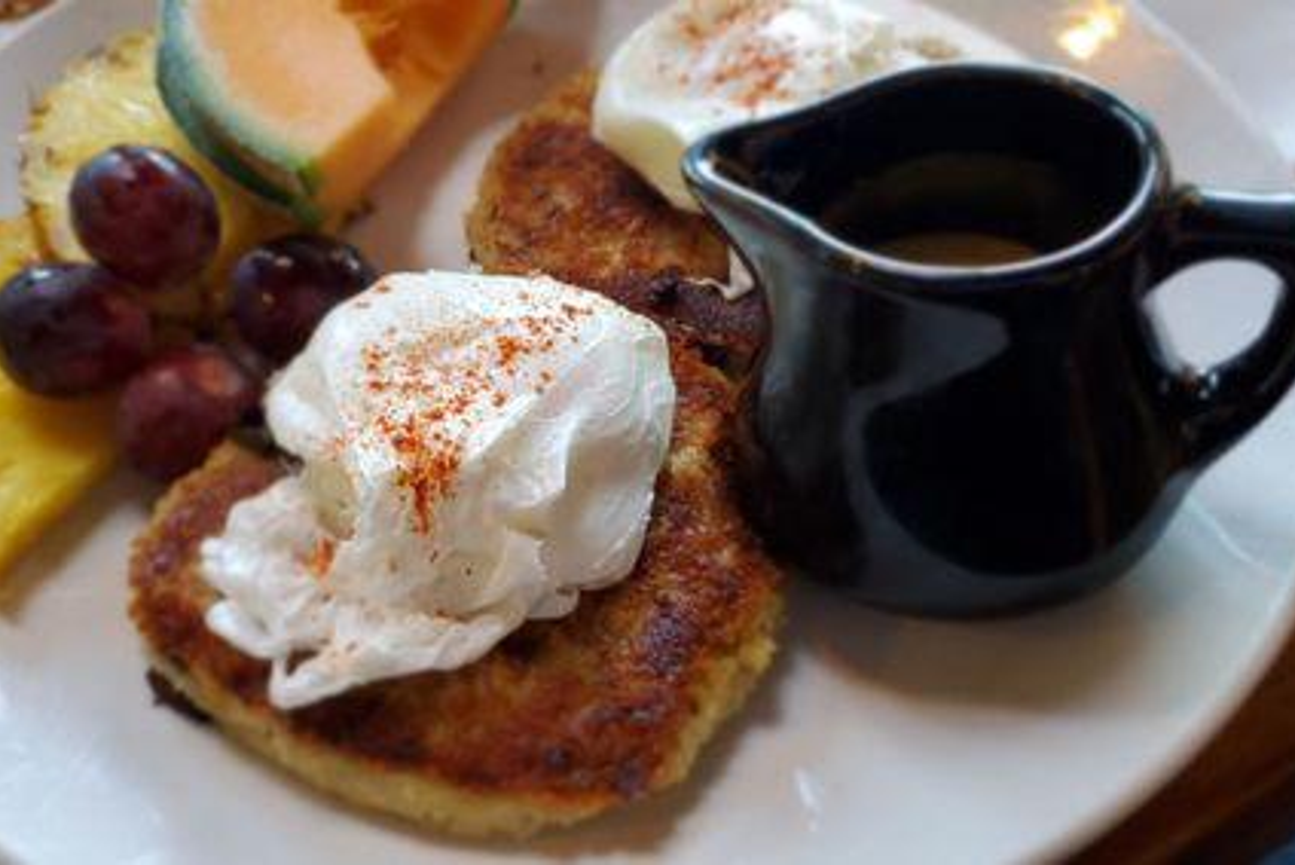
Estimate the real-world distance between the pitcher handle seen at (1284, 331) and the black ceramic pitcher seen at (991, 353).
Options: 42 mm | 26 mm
42 mm
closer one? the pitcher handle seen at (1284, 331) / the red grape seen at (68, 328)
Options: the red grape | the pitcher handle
the pitcher handle
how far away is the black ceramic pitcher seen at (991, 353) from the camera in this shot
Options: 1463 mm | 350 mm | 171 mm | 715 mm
350 mm
